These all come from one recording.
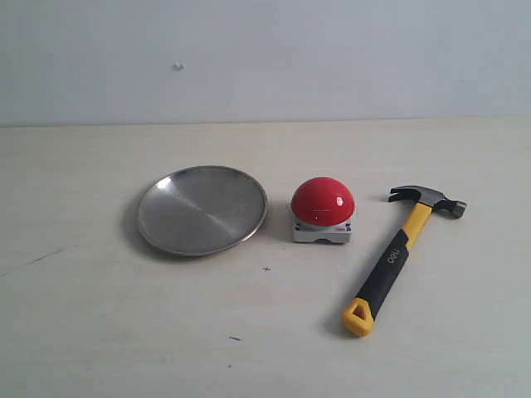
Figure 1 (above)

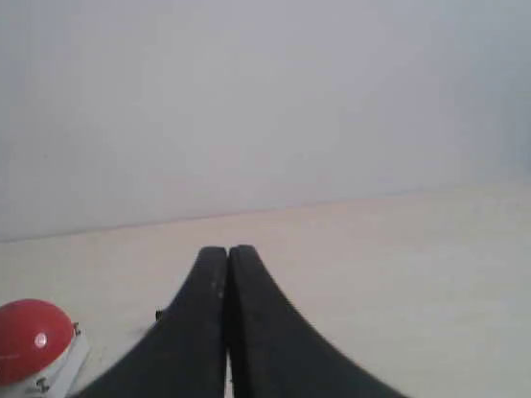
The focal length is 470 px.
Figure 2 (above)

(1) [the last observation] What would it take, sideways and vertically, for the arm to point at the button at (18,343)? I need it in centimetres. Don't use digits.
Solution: Left: seventeen centimetres, down: twenty-one centimetres
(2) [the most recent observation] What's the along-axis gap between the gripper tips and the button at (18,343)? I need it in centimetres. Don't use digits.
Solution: Twenty-two centimetres
